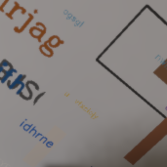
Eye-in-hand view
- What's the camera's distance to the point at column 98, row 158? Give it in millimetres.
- 132 millimetres
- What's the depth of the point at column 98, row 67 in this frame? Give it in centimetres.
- 11.7 centimetres
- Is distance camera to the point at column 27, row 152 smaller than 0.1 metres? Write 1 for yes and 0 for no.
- 0
